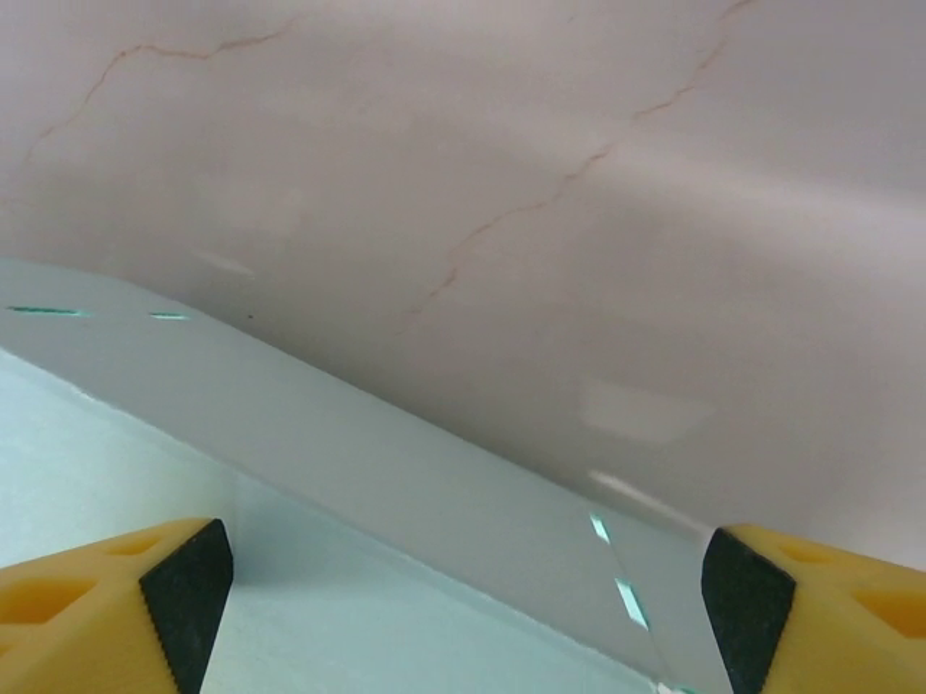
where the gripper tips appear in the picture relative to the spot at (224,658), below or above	above
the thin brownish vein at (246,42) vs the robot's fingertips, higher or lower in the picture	higher
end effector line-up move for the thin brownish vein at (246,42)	left by 82 mm / up by 79 mm
